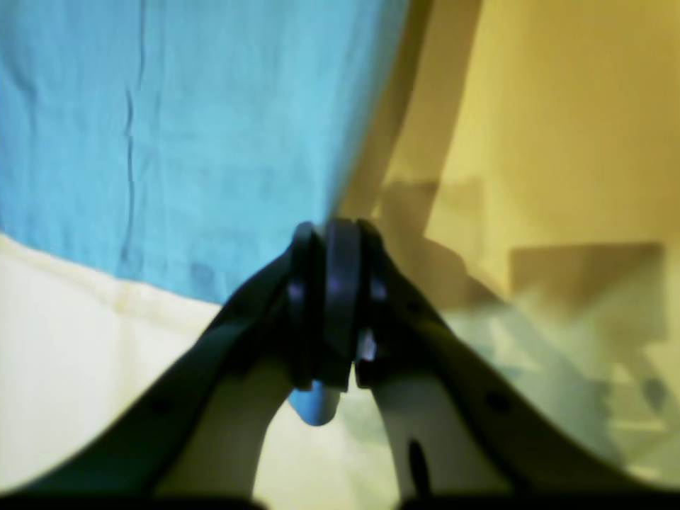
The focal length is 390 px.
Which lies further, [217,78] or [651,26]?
[217,78]

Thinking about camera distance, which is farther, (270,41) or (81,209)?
(81,209)

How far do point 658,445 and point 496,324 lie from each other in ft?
0.217

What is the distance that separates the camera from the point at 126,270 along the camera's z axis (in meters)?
0.236

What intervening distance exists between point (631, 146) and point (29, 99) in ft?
1.115

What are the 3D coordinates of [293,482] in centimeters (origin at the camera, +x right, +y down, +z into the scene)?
(-2.5, 12.3, 20.6)

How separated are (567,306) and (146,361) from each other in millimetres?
228

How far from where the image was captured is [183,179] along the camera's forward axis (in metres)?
0.206

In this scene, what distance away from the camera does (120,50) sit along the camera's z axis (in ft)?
0.705

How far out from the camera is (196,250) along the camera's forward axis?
20.9 centimetres

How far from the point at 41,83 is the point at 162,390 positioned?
0.939 feet

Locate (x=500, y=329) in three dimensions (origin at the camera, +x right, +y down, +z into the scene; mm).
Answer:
(63, 29, 153)

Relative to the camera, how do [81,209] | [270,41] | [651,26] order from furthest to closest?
[81,209]
[270,41]
[651,26]

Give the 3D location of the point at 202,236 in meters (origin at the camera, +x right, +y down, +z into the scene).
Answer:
(-0.074, -0.010, 0.206)

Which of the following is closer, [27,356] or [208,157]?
[208,157]

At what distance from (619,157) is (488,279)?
2.32 inches

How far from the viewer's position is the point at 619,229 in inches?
5.20

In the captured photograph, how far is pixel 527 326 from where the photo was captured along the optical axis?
0.149 m

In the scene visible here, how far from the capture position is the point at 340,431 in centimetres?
18.7

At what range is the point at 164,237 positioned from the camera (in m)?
0.217

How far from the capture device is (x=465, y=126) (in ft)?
0.488

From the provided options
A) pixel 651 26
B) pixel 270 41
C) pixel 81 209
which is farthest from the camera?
pixel 81 209
